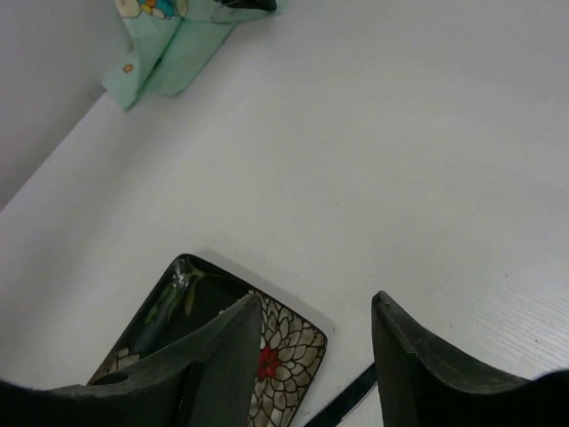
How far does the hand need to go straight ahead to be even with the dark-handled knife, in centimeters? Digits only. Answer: 4.0
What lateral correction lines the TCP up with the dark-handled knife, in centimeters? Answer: 2.5 to the right
